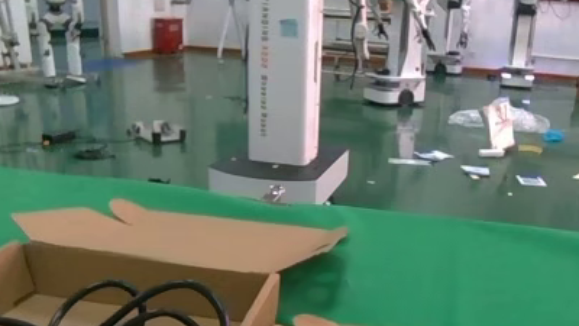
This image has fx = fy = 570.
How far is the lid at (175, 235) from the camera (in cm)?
57.9
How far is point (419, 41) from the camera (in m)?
5.377
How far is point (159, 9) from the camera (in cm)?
696.4
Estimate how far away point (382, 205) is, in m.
3.129
